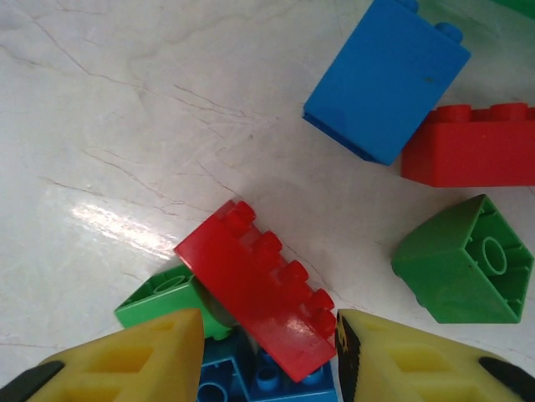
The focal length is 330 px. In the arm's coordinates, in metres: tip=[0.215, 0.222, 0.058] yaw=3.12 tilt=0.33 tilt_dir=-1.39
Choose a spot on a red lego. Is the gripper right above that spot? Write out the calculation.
Red lego: pixel (235, 259)
Spot straight below the gripper: (272, 299)
Gap right in the image ≈ -0.012 m
Gap up in the image ≈ 0.015 m
Image right, in the arm's axes = (cos(yaw), sin(yaw)) = (cos(3.12), sin(3.12)) = (-1.000, 0.022)
Image up, in the arm's axes = (-sin(yaw), cos(yaw)) = (-0.022, -1.000)
Move = gap right × image right + gap up × image up = -0.012 × (-1.000, 0.022) + 0.015 × (-0.022, -1.000) = (0.012, -0.015) m
Target = tip + move = (0.215, 0.222) + (0.012, -0.015) = (0.227, 0.207) m
Length of the move = √(0.012² + (-0.015)²) = 0.019 m
Lined up (within 0.02 m)? 0.019 < 0.02, so yes
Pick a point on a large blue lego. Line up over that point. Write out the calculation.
Large blue lego: pixel (235, 376)
Spot straight below the gripper: (272, 299)
Gap right in the image ≈ -0.015 m
Gap up in the image ≈ -0.033 m
Image right, in the arm's axes = (cos(yaw), sin(yaw)) = (cos(3.12), sin(3.12)) = (-1.000, 0.022)
Image up, in the arm's axes = (-sin(yaw), cos(yaw)) = (-0.022, -1.000)
Move = gap right × image right + gap up × image up = -0.015 × (-1.000, 0.022) + (-0.033) × (-0.022, -1.000) = (0.016, 0.033) m
Target = tip + move = (0.215, 0.222) + (0.016, 0.033) = (0.231, 0.255) m
Length of the move = √(0.016² + 0.033²) = 0.037 m
Lined up to begin with (within 0.02 m)? 0.037 ≥ 0.02, so no
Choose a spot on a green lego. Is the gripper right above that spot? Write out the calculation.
Green lego: pixel (465, 264)
Spot straight below the gripper: (272, 299)
Gap right in the image ≈ 0.061 m
Gap up in the image ≈ 0.013 m
Image right, in the arm's axes = (cos(yaw), sin(yaw)) = (cos(3.12), sin(3.12)) = (-1.000, 0.022)
Image up, in the arm's axes = (-sin(yaw), cos(yaw)) = (-0.022, -1.000)
Move = gap right × image right + gap up × image up = 0.061 × (-1.000, 0.022) + 0.013 × (-0.022, -1.000) = (-0.061, -0.012) m
Target = tip + move = (0.215, 0.222) + (-0.061, -0.012) = (0.154, 0.210) m
Length of the move = √((-0.061)² + (-0.012)²) = 0.062 m
Lined up (within 0.02 m)? 0.062 ≥ 0.02, so no
